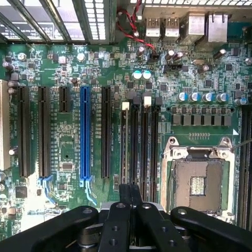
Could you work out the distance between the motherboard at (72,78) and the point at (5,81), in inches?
Roughly 2.5 inches in a straight line.

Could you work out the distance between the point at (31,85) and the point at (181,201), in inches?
Roughly 7.6 inches in a straight line.

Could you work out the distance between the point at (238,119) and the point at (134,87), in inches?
Roughly 4.4 inches in a straight line.

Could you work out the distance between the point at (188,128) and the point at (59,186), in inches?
Roughly 5.7 inches in a straight line.

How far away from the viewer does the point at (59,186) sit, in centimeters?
Looks like 20.8 centimeters.

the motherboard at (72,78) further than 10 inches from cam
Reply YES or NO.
NO

